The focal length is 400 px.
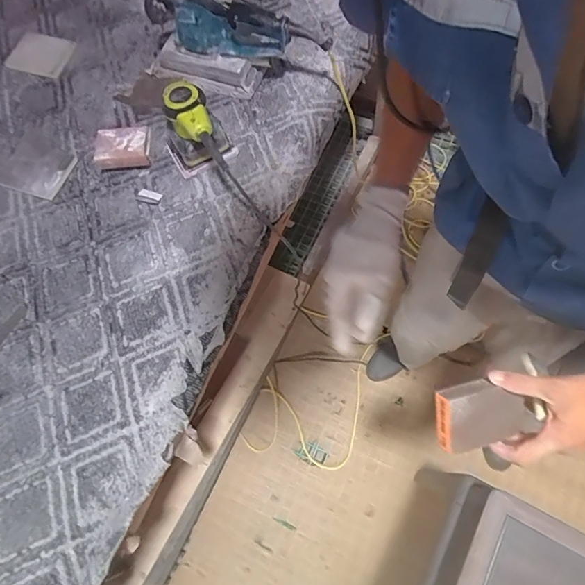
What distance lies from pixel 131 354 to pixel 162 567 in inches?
31.63

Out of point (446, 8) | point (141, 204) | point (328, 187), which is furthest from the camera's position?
point (328, 187)

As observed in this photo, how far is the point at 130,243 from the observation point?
2.431ft

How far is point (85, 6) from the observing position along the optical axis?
988 mm

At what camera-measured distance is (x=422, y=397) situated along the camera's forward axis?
1336 mm

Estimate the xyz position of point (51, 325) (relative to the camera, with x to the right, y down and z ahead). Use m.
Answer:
(-0.406, 0.056, 0.697)

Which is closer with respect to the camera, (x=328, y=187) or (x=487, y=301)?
(x=487, y=301)

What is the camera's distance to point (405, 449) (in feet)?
4.175

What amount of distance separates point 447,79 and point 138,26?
91.2 cm

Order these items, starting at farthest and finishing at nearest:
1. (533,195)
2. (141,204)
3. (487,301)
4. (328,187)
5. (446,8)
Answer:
(328,187) > (141,204) > (487,301) > (533,195) > (446,8)

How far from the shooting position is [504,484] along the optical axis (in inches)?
47.39

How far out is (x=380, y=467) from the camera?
126.4 cm

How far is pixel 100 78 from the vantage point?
902mm

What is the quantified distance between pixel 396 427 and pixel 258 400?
46.4 cm

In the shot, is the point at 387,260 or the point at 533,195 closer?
the point at 533,195

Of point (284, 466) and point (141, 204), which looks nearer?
point (141, 204)

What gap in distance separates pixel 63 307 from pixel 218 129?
41.4 cm

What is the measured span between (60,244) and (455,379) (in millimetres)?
1189

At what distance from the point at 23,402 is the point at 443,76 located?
0.717m

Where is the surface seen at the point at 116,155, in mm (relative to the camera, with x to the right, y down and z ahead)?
(-338, -264, 794)

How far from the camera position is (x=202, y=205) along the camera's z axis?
75.4 cm

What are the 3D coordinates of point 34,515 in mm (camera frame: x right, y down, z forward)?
(-364, 315, 580)

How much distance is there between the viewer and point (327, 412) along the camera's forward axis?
135.1cm
